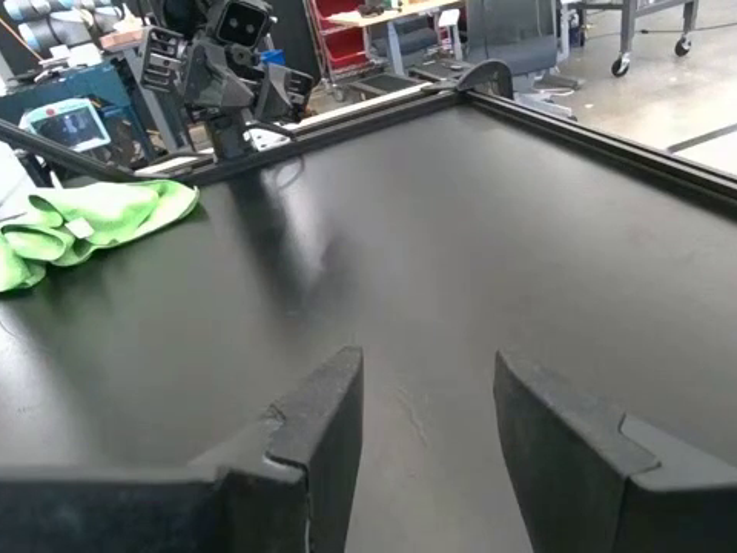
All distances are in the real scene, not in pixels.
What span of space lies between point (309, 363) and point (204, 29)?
38.7cm

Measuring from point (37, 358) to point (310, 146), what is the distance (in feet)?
1.533

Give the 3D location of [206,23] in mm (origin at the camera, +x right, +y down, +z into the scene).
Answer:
(-174, -271, 538)

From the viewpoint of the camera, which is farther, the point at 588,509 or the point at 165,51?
the point at 165,51

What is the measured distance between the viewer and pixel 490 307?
362 mm

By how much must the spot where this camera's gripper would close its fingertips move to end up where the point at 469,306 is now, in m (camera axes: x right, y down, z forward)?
(0.061, 0.003, 0.260)

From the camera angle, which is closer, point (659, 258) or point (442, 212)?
point (659, 258)

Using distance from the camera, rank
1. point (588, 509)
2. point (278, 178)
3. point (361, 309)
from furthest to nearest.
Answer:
point (278, 178) → point (361, 309) → point (588, 509)

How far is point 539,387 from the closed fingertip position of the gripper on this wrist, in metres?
0.030

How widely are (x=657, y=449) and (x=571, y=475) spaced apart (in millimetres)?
13

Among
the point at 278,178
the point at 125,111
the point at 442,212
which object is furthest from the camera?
the point at 125,111

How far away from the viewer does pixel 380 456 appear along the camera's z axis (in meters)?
0.275

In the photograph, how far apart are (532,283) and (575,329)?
0.199ft

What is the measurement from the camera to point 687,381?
0.886 ft

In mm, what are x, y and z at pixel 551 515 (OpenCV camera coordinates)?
(29, 37, 76)

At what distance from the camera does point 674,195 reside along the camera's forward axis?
435 mm

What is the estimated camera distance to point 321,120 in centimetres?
80.7

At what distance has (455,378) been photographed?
311 mm

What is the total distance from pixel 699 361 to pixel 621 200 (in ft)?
0.692

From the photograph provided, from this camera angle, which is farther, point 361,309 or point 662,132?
point 662,132

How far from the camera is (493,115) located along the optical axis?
2.367 feet

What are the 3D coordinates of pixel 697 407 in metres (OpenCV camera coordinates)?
(0.174, 0.069, 0.255)

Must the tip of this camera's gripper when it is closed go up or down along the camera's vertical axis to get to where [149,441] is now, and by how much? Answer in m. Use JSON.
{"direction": "down", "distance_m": 0.088}

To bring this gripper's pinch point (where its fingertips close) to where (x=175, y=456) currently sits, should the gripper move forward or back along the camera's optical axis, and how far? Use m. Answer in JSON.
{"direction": "forward", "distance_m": 0.199}

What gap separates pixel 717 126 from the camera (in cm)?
270.8

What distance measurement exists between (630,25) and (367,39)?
2.001 m

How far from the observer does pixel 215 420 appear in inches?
12.92
